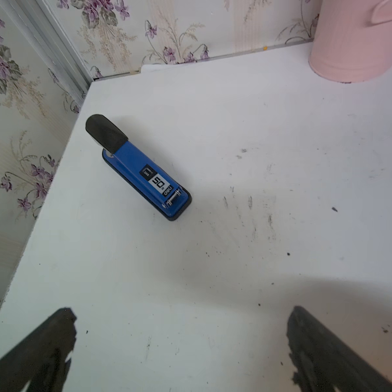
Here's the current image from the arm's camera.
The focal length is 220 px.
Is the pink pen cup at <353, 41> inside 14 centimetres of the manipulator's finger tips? no
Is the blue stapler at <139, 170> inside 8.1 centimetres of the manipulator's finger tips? no
